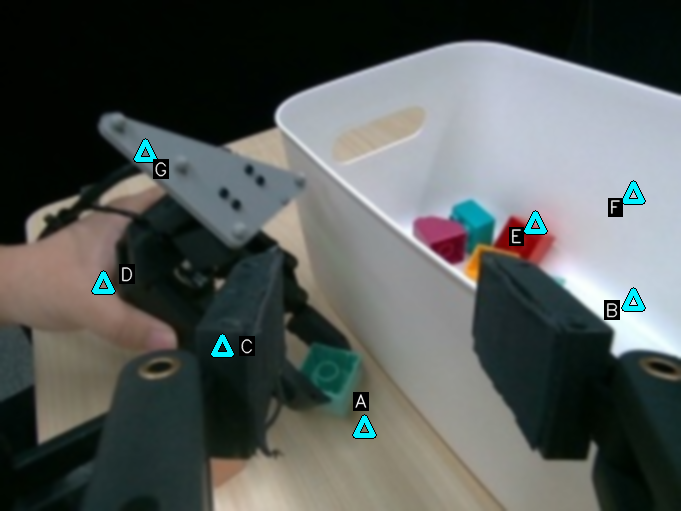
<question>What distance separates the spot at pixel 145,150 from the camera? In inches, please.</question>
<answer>7.0</answer>
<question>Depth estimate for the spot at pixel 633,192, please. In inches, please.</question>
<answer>11.2</answer>
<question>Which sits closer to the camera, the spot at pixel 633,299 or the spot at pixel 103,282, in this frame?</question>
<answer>spot at pixel 103,282</answer>
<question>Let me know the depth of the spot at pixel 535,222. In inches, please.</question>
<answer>14.0</answer>
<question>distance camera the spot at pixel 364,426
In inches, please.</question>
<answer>11.0</answer>
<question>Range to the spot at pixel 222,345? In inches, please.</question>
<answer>2.8</answer>
